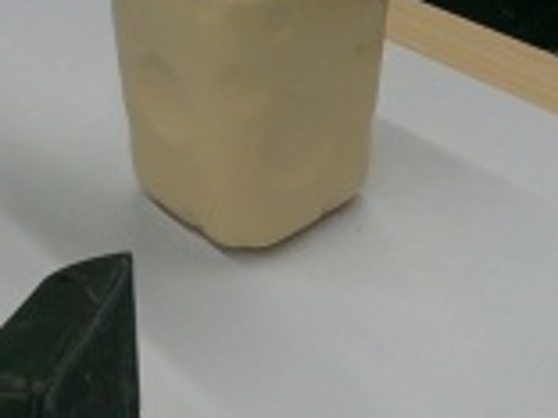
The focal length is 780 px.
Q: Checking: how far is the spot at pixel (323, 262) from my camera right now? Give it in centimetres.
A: 31.0 cm
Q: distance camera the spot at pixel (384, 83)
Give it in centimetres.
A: 43.1 cm
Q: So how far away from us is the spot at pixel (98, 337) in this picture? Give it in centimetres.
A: 8.0 cm
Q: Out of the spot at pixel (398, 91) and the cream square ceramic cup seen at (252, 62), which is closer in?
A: the cream square ceramic cup seen at (252, 62)
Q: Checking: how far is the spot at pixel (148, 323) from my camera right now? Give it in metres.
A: 0.283 m
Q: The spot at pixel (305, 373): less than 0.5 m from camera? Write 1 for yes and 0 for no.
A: 1
